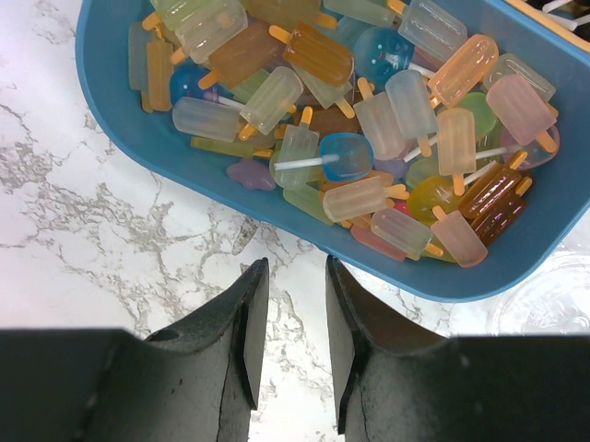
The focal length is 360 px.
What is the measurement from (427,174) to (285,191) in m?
0.063

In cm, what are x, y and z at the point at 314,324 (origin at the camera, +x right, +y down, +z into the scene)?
(0.8, 5.9, 20.8)

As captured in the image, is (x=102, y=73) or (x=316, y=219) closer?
(x=102, y=73)

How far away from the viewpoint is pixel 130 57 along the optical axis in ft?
0.465

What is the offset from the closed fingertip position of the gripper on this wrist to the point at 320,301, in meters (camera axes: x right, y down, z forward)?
(0.013, 0.026, 0.053)

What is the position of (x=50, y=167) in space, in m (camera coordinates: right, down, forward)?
(-0.125, -0.028, 0.179)

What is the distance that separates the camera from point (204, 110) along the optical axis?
0.150m

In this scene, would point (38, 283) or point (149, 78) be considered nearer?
point (149, 78)

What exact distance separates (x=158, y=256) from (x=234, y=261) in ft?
0.136

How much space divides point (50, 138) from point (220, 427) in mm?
168

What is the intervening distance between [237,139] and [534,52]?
118 millimetres

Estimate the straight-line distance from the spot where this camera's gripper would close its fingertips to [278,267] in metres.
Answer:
0.047

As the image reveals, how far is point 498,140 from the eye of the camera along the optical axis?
0.494 feet

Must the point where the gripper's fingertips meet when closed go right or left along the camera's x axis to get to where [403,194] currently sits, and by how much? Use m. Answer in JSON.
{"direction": "right", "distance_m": 0.047}

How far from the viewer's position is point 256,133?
156 millimetres

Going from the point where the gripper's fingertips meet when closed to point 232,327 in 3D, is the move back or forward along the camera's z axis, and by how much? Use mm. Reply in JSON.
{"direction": "back", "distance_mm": 70}

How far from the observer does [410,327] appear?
79 mm

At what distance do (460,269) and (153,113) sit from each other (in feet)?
0.504

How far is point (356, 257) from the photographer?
0.496 ft

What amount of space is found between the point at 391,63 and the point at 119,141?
10.7 centimetres

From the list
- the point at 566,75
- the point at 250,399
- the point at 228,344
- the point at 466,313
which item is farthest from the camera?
the point at 466,313

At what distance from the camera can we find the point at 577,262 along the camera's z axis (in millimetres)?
189

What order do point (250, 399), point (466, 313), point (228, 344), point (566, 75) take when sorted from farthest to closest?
point (466, 313) → point (566, 75) → point (250, 399) → point (228, 344)

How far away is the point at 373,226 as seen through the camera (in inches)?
6.47

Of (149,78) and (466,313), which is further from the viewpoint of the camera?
(466,313)

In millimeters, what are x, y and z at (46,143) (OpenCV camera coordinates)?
(-124, -39, 174)

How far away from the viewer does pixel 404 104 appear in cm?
14.3
